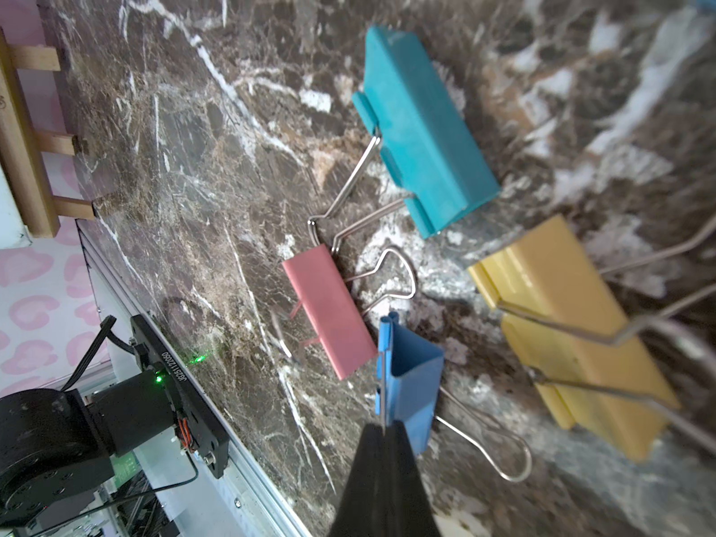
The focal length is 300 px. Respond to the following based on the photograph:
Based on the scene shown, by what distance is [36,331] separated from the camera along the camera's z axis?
51.9cm

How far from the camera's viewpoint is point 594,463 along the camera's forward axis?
8.6cm

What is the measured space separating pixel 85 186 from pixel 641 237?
1.756 feet

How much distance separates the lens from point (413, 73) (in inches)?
3.14

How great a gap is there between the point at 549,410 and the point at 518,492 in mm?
37

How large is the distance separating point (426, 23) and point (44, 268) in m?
0.639

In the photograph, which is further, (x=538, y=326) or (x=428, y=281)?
(x=428, y=281)

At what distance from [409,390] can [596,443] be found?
56mm

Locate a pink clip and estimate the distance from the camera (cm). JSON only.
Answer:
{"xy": [328, 312], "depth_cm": 12.6}

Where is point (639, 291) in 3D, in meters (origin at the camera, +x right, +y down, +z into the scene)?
(0.069, 0.005, 0.069)

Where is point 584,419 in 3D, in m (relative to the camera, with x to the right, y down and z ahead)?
(0.059, 0.037, 0.074)

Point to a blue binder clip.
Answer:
[409, 372]

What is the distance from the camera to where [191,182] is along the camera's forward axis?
20.9cm

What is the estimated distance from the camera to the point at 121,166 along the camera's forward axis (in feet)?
0.958

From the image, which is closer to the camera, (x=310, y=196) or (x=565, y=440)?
(x=565, y=440)

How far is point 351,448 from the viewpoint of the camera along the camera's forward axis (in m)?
0.167

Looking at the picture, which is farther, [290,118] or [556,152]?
[290,118]

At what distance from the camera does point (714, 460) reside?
67mm

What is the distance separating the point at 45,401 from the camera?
0.277 metres
